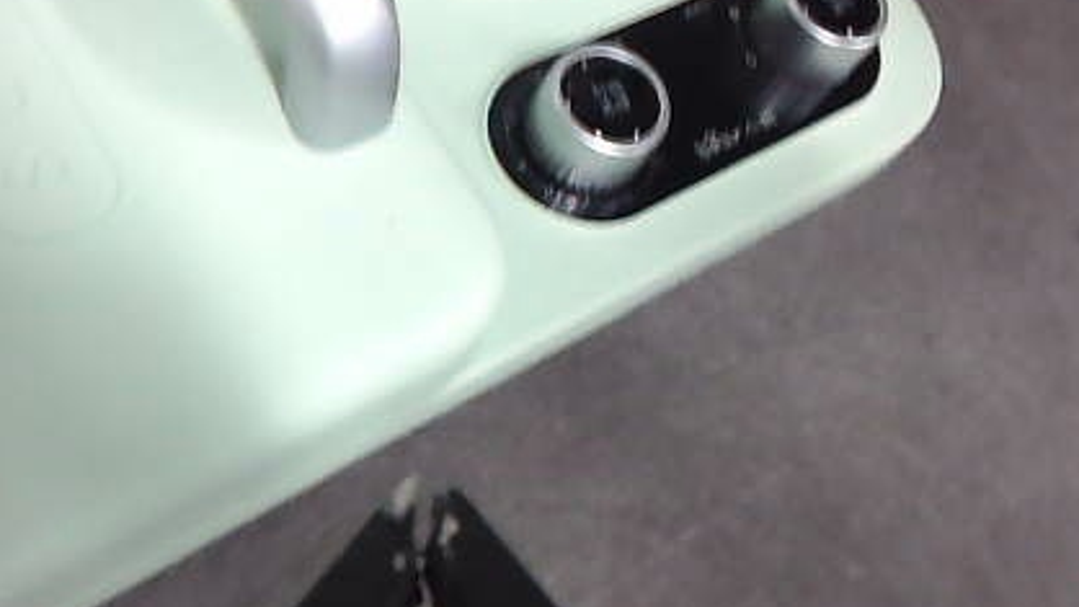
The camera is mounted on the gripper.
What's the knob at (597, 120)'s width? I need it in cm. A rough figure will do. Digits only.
4
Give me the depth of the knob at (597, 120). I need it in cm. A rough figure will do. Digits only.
29
